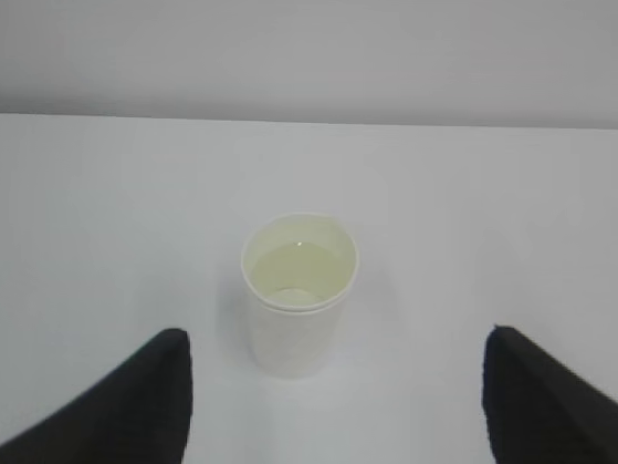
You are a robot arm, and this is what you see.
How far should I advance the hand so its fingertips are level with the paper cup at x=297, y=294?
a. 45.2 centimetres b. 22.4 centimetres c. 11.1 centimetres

b.

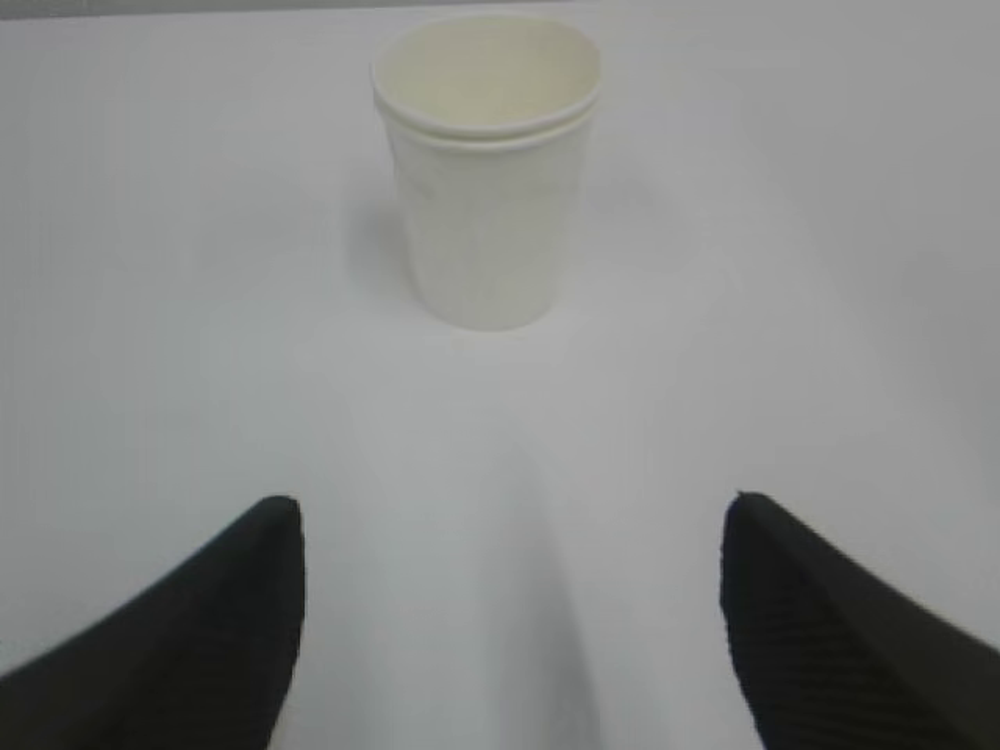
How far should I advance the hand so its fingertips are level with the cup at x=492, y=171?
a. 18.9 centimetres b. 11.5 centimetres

b.

